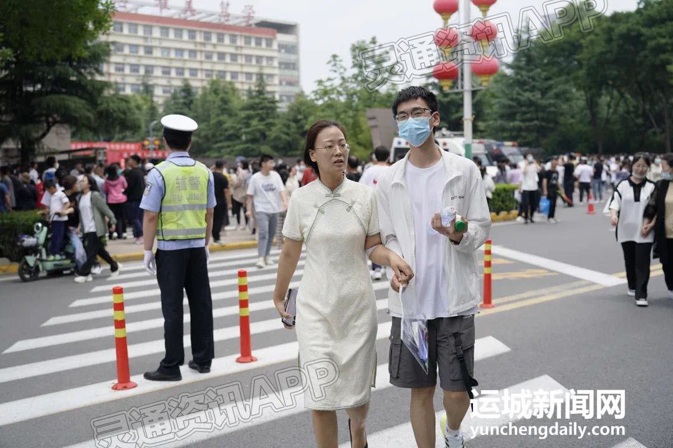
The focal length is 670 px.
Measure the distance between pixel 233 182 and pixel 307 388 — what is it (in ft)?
55.5

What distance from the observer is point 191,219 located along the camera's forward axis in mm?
5637

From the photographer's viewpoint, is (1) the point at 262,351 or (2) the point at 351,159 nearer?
(1) the point at 262,351

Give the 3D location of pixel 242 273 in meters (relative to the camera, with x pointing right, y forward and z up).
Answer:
(-0.85, 6.04, -0.45)

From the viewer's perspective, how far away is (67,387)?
18.7ft

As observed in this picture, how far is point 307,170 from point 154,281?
472cm

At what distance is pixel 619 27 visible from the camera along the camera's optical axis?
39625 millimetres

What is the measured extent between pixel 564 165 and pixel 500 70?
33809 mm

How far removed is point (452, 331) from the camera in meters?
3.52

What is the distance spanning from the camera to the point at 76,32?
14.1 meters

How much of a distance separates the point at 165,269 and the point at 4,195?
11.9 m

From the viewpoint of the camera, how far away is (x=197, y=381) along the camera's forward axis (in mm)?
5656

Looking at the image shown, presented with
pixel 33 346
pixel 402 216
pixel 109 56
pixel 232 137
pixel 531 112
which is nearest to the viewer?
pixel 402 216

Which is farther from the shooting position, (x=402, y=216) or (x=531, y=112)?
(x=531, y=112)

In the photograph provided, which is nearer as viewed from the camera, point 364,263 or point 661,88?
point 364,263

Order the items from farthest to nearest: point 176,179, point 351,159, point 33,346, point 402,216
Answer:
point 351,159
point 33,346
point 176,179
point 402,216

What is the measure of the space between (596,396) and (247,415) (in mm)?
2593

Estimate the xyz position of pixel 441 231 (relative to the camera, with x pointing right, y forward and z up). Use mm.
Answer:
(523, 3330, -39)

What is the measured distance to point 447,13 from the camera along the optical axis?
12.9 m

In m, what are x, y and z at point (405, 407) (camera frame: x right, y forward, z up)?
(0.51, 4.92, -1.35)

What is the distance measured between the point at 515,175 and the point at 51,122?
2012 cm

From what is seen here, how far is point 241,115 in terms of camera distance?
2418 inches

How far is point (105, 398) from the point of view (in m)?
5.32
